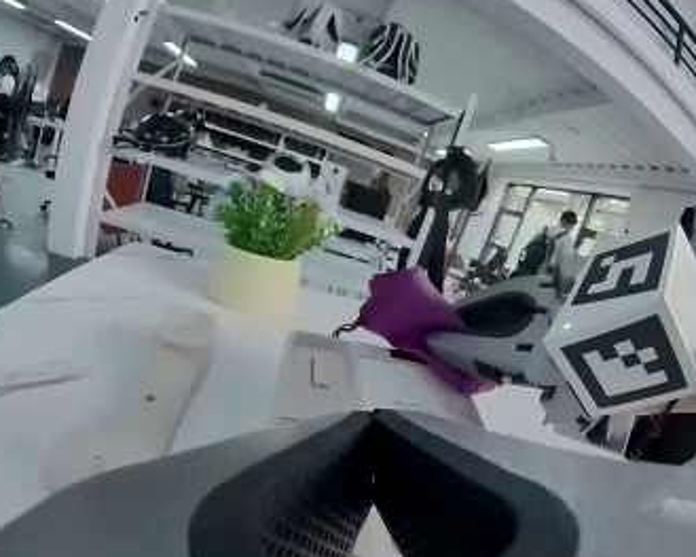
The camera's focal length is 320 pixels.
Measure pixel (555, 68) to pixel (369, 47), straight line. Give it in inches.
My estimate is 71.0 in.
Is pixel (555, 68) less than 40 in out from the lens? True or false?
False
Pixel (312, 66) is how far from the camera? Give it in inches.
Depth: 67.6 in.
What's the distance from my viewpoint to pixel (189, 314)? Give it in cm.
Around 27.9 cm.
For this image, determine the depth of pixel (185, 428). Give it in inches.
Somewhere near 8.5 in.
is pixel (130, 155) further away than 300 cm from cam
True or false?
False
